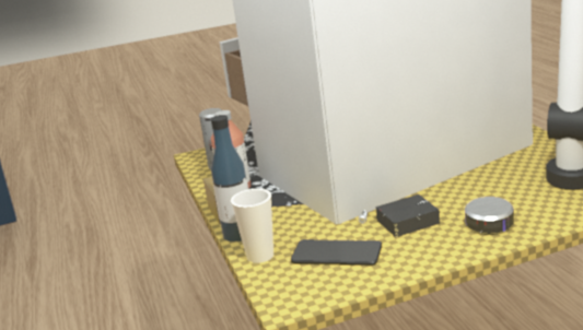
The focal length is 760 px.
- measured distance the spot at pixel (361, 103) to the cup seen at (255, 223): 1 foot.
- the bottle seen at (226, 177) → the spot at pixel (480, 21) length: 2 feet.
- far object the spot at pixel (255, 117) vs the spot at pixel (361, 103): The spot at pixel (255, 117).
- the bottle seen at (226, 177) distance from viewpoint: 4 feet.
